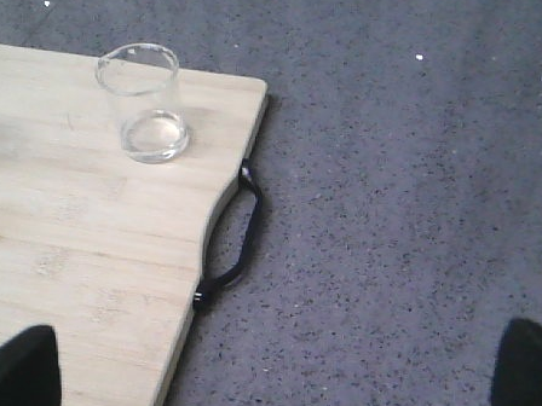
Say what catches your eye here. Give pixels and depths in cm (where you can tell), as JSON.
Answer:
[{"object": "black handle", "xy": [253, 224], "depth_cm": 36.1}, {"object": "beaker", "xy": [142, 103]}]

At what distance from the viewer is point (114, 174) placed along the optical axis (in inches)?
15.00

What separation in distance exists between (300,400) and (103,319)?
110 mm

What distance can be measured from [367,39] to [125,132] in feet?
0.77

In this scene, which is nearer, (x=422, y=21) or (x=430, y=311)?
(x=430, y=311)

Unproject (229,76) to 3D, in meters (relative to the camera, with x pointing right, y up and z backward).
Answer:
(-0.031, 0.095, -0.444)

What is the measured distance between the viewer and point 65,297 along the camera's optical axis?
320 mm

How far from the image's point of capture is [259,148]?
42.0 cm

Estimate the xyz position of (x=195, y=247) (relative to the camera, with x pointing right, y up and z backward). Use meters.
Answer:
(-0.043, -0.025, -0.341)

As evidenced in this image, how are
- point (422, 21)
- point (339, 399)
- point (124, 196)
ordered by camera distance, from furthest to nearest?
point (422, 21) > point (124, 196) > point (339, 399)

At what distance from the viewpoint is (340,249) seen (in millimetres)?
360

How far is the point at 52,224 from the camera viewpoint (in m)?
0.35

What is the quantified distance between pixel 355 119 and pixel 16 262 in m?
0.25

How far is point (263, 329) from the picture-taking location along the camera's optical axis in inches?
12.83

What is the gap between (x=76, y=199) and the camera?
0.37m

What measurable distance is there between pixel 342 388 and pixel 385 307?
55 mm

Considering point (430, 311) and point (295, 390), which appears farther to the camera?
point (430, 311)

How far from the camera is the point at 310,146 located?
0.42 m
